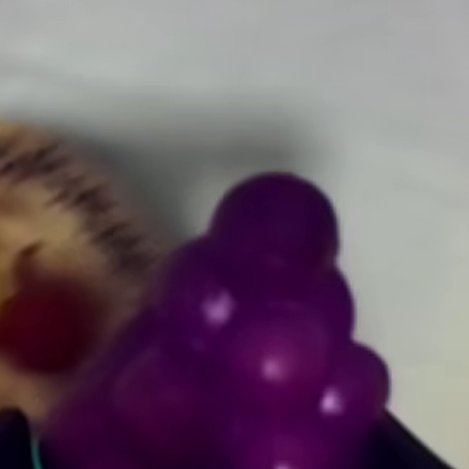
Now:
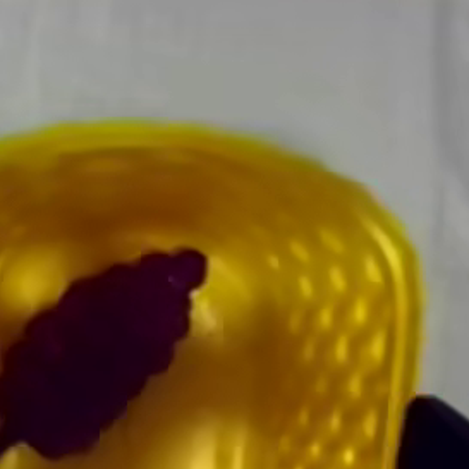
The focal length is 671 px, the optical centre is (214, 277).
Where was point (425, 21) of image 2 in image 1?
out of view
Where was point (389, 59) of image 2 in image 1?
out of view
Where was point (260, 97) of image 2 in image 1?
out of view
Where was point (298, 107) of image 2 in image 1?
out of view
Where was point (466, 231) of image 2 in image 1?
out of view
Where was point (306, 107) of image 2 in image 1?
out of view
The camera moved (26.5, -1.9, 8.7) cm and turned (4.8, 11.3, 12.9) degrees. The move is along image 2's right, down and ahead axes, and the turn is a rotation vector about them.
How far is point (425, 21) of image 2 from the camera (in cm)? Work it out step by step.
In image 1: out of view, so can't triangulate
Depth ≈ 34.5 cm
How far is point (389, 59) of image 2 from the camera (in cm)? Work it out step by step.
In image 1: out of view, so can't triangulate
Depth ≈ 33.7 cm
